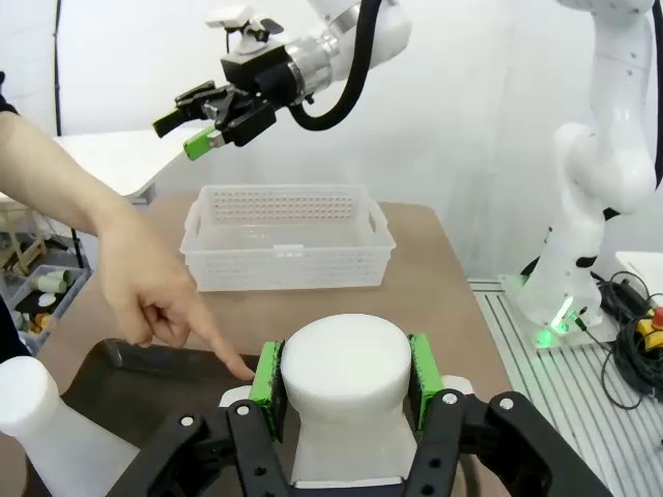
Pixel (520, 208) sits 58.8 in from the camera.
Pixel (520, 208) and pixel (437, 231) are 40.2 in apart.
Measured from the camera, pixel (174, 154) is 38.7 in away.
